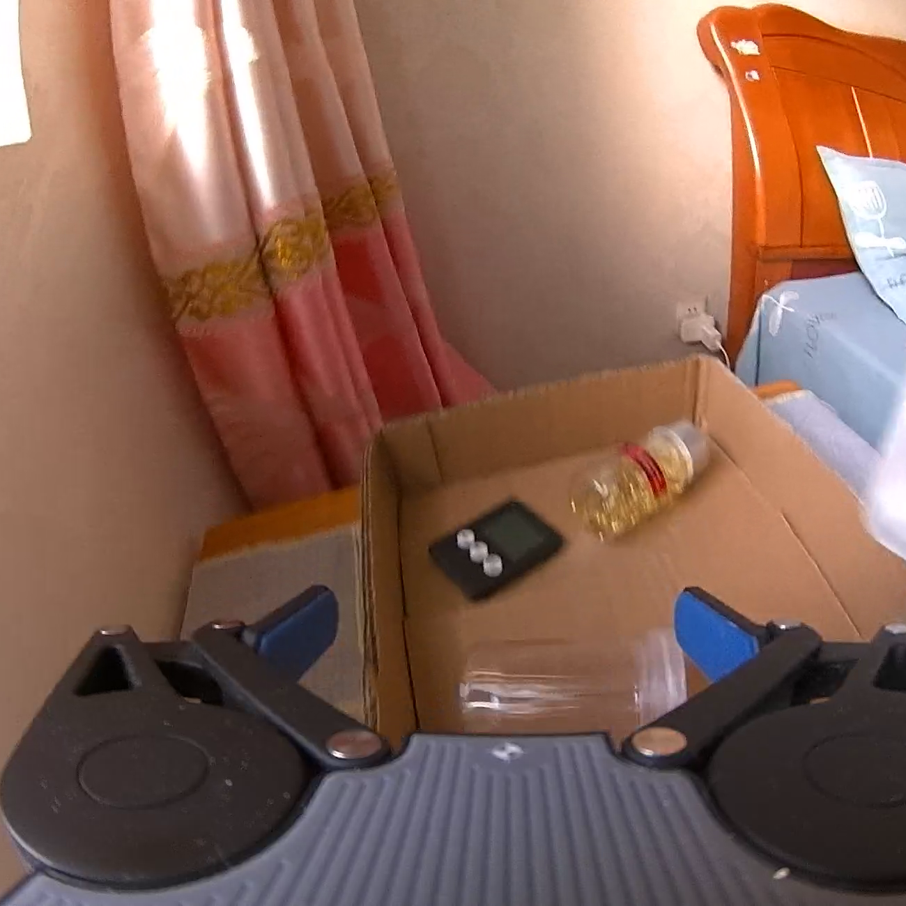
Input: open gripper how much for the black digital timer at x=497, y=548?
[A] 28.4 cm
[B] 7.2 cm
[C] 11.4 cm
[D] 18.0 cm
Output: [B]
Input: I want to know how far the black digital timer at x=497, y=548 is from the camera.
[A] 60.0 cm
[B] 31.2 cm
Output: [B]
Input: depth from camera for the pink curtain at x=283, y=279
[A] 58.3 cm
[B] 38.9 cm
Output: [B]
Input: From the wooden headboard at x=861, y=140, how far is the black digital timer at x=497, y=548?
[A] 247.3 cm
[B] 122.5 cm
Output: [B]
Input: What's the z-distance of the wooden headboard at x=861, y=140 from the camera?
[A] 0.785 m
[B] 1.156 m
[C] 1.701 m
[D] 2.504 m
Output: [A]
